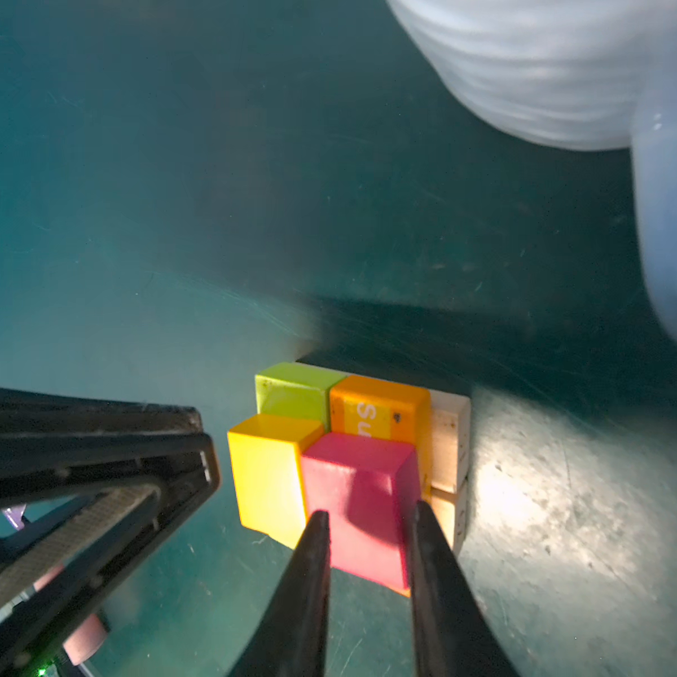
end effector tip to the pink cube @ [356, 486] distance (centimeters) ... 0.9
